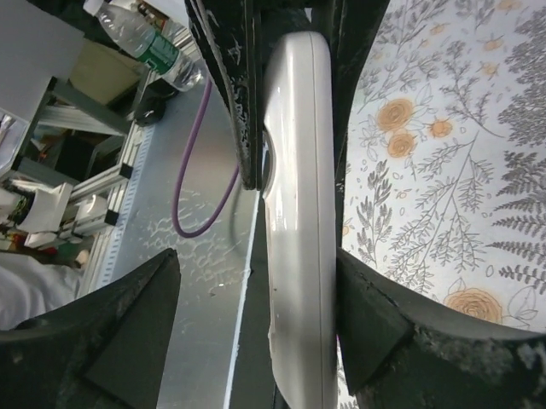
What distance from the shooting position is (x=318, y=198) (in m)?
0.114

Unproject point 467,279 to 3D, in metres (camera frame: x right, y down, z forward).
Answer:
(0.152, 0.059, 0.294)

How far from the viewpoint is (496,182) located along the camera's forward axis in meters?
0.309

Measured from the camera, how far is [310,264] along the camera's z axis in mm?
114

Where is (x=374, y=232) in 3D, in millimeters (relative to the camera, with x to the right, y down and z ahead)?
(98, 27, 360)

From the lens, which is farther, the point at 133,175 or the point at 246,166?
the point at 133,175

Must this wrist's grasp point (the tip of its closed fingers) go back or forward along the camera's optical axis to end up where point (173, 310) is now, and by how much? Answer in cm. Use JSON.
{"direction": "back", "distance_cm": 2.2}

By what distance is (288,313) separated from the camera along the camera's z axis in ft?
0.387

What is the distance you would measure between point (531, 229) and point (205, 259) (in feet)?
1.196

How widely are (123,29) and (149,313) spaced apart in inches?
26.01

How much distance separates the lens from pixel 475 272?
293mm

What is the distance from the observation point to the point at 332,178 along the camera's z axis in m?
0.116

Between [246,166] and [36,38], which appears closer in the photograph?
[246,166]

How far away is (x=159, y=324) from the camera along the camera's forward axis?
110 millimetres

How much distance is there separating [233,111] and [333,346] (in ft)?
0.273

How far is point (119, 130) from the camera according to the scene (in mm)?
2324

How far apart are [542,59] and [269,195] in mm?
330

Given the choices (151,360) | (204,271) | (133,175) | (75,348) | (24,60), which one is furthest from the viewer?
(24,60)

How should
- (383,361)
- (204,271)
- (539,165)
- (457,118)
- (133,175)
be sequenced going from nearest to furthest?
(383,361)
(539,165)
(457,118)
(204,271)
(133,175)

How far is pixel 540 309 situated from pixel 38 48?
2.406 metres

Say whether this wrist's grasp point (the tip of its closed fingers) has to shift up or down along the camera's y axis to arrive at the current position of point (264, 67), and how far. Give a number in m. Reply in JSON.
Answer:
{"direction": "up", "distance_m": 0.065}

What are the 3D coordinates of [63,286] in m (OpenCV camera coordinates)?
(-0.510, 0.200, 0.865)

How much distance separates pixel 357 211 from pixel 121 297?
31.9 centimetres

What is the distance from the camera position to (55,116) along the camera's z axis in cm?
214.5

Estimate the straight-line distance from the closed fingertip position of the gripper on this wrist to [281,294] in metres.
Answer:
0.032

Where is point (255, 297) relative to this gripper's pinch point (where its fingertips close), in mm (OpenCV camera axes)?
(-12, 86, 269)

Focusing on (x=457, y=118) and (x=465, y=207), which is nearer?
(x=465, y=207)
